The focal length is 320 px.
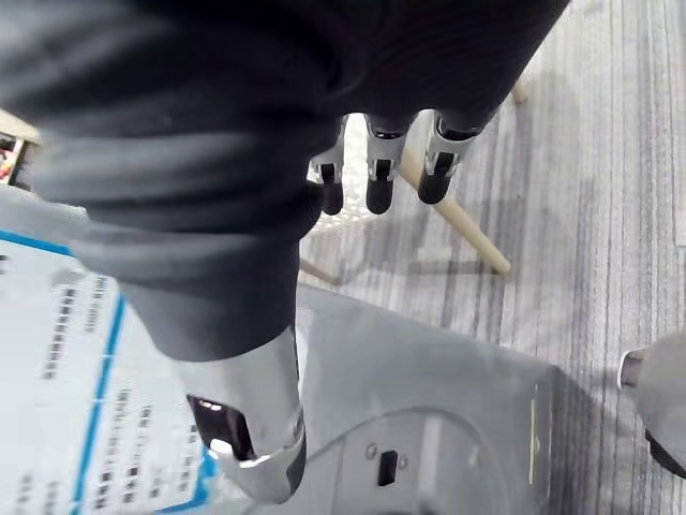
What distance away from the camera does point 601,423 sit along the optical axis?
453mm

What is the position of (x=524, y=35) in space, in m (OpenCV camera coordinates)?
(0.038, -0.047, 0.065)

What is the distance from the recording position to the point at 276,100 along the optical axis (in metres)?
0.048

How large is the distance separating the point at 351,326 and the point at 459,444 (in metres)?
0.151

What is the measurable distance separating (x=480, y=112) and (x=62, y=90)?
9.4 centimetres

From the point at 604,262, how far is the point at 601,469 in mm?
297

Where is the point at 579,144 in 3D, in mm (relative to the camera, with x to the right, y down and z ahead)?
(423, -217, 557)

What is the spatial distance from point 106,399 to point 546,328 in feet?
1.929

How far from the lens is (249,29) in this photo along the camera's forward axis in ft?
0.134

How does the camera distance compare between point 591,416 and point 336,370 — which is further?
point 591,416

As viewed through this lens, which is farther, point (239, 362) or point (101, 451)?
point (101, 451)

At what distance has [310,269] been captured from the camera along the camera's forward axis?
3.050 feet

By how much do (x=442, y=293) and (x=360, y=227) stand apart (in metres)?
0.289

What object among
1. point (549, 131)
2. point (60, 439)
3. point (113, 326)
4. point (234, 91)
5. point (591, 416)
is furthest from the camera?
point (549, 131)

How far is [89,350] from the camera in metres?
0.138

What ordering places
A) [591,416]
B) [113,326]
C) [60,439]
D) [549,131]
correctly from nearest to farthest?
[60,439]
[113,326]
[591,416]
[549,131]

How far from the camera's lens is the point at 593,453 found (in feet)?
1.478

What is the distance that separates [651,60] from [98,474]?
33.05 inches

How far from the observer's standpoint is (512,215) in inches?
23.62

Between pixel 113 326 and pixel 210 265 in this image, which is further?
pixel 113 326

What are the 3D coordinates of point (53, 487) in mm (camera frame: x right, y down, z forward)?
(-99, 76, 110)

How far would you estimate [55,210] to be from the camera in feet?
0.451

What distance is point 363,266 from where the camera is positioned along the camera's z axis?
2.635 feet
